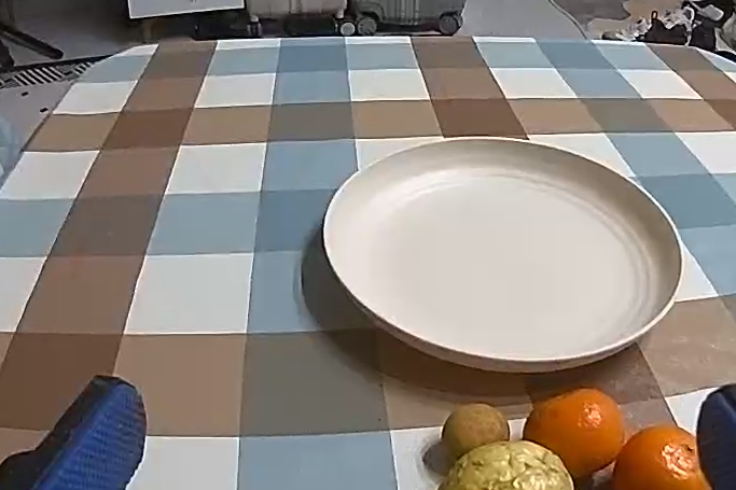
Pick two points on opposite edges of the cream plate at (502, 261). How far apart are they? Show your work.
Actual size ≈ 22.4 cm
Opposite edges: (323, 219), (677, 289)
Size in pixels = √((677 − 323)² + (289 − 219)²) = 361 px
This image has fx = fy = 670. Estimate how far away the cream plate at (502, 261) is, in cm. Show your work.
Depth = focal length × actual size / size in pixels = 670 × 22.4 / 361 = 41.6 cm
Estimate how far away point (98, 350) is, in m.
0.341
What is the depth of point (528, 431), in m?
0.290
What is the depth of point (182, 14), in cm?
207.6
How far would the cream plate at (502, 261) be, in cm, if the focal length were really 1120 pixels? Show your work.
Depth = focal length × actual size / size in pixels = 1120 × 22.4 / 361 = 69.5 cm
